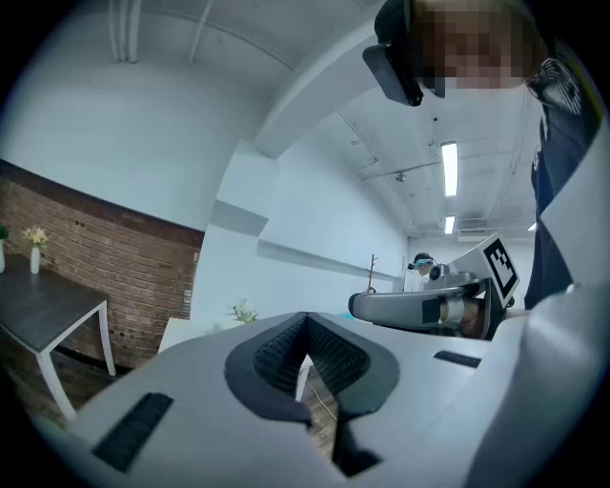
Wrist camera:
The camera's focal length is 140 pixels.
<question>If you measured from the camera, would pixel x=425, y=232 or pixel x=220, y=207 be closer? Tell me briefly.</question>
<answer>Pixel x=220, y=207, it seems.</answer>
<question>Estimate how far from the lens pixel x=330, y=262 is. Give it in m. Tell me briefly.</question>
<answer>Close to 2.00 meters.</answer>
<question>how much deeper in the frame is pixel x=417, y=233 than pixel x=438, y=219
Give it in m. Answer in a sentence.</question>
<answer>Pixel x=417, y=233 is 0.82 meters farther back.</answer>
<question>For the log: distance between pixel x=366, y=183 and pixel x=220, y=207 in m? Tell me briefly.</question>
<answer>Somewhere around 2.62 meters.</answer>
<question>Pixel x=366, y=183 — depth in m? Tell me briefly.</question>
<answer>Approximately 2.57 meters.</answer>
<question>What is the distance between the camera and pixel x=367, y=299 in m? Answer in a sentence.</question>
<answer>The depth is 0.10 meters.</answer>
